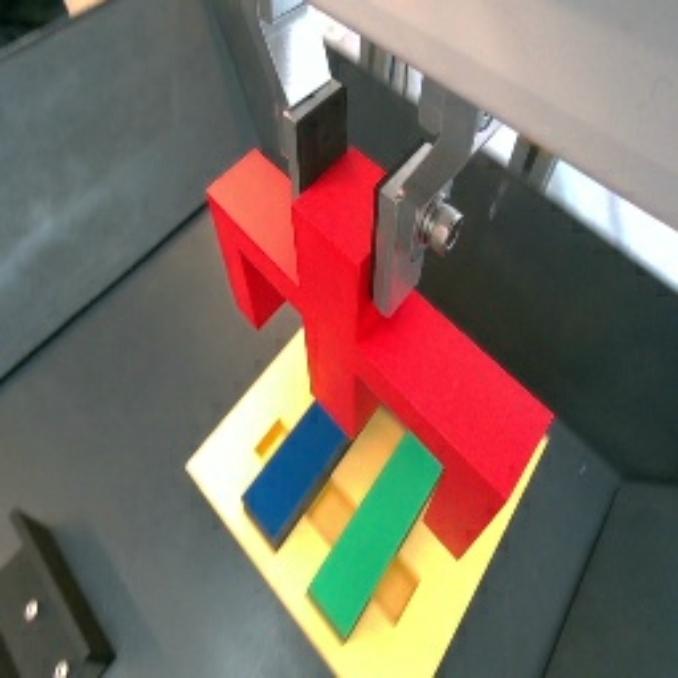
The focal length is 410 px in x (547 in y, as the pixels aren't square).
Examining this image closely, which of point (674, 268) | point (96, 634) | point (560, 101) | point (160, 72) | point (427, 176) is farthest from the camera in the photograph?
point (160, 72)

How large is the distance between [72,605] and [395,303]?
343mm

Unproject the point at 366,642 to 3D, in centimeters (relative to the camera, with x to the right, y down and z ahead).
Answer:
(2.6, 17.0, 30.6)

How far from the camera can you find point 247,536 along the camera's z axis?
0.336 meters

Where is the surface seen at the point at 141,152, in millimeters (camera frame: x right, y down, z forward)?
(-237, -175, 513)

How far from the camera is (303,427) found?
0.345 metres

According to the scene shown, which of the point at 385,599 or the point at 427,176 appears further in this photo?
the point at 385,599

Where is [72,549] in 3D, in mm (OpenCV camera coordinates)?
(-240, 147, 380)

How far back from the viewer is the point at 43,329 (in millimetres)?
464

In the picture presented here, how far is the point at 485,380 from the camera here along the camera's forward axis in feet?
0.481

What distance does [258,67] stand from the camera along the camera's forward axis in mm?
514

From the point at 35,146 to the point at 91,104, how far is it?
0.071 metres

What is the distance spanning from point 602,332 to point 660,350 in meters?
0.042

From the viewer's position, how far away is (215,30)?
0.551 metres

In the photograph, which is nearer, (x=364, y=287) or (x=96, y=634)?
(x=364, y=287)

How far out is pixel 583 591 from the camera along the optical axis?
36.1cm

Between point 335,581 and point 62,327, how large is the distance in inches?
15.44

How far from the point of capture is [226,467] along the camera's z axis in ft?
1.178

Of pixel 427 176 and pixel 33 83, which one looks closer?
pixel 427 176

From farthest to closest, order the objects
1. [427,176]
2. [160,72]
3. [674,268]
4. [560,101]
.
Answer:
[160,72] > [674,268] > [427,176] > [560,101]

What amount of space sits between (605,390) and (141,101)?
57.0 centimetres

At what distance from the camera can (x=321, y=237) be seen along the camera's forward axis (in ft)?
0.448

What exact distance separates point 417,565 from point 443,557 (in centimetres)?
2.2
